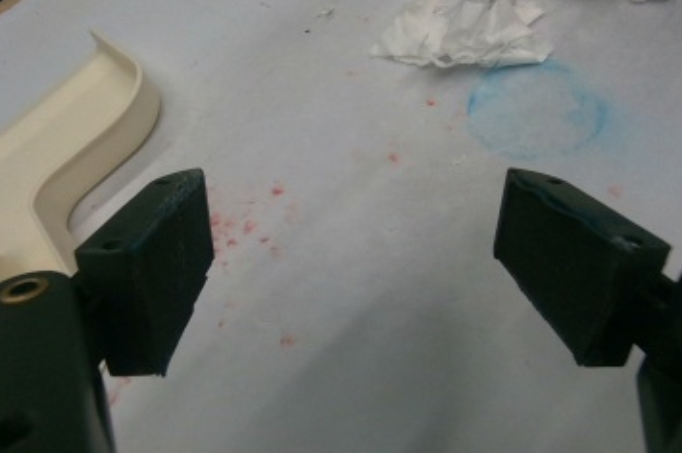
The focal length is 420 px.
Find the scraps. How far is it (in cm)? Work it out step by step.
Location: (463, 31)
Edges: (385, 30), (533, 30)
Apparent size = 533 - 385 = 148 px
Actual size ≈ 6.2 cm
Depth = focal length × actual size / apparent size = 420 × 6.2 / 148 = 17.6 cm
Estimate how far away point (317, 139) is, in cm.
16.9
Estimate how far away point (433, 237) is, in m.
0.134
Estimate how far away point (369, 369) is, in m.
0.119
